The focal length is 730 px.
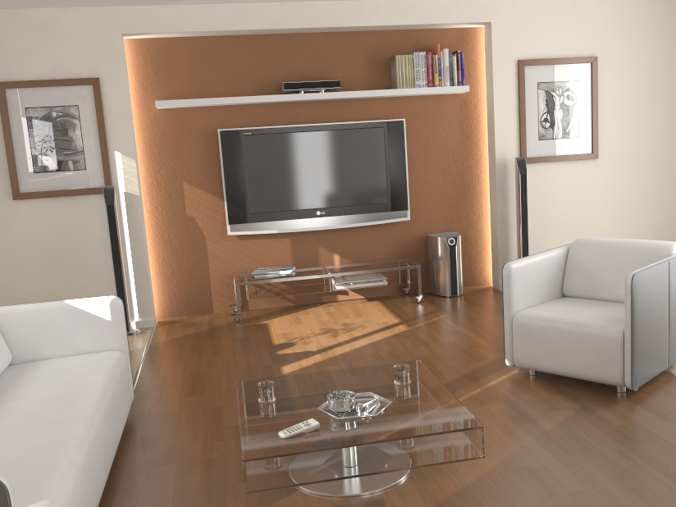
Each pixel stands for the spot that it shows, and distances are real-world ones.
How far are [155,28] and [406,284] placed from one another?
9.81 ft

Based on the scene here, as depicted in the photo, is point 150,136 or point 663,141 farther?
point 663,141

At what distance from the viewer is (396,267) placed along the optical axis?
6.09m

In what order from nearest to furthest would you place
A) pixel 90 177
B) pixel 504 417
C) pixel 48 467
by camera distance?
1. pixel 48 467
2. pixel 504 417
3. pixel 90 177

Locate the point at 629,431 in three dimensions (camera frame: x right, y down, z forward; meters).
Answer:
(1.34, 0.81, 3.27)

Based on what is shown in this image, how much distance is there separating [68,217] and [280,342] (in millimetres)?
2015

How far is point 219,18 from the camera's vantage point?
5777mm

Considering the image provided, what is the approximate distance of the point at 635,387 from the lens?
3.63 m

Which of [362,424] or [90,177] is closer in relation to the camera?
[362,424]

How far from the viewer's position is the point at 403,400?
119 inches

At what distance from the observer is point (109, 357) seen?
3732 millimetres

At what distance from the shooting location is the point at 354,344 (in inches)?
199

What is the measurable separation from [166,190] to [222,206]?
18.6 inches

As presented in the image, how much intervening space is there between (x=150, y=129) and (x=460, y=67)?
2.65 m

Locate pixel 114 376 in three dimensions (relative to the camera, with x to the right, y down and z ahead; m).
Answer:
(-1.05, 0.58, 3.47)

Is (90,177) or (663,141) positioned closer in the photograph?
(90,177)

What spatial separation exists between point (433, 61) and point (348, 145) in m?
1.01

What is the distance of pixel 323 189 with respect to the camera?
6252 millimetres

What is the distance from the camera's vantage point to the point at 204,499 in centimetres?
294

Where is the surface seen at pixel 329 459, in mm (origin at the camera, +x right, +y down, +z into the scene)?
(-33, 796, 2795)

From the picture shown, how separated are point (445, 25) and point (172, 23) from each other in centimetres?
225

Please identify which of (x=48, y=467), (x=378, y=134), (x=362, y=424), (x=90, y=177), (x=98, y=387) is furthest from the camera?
(x=378, y=134)

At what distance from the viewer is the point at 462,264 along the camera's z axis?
6.36m
